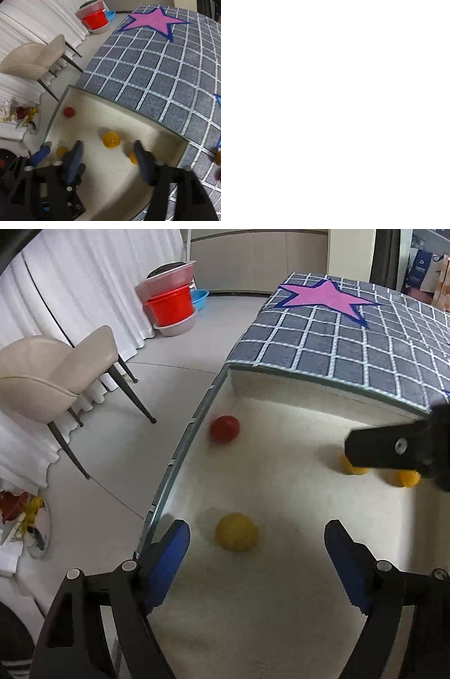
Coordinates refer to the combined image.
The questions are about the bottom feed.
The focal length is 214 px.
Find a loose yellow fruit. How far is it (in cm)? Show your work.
Pixel: (236, 532)
Endpoints: (217, 524), (257, 542)
Span in the image = √((257 − 217)² + (542 − 524)²) = 44 px
Real span ≈ 2.6 cm
Depth = focal length × real span ÷ span in the image = 214 × 2.6 ÷ 44 = 12.6 cm
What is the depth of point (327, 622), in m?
0.105
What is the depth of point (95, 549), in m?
0.666
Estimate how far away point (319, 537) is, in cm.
13.1
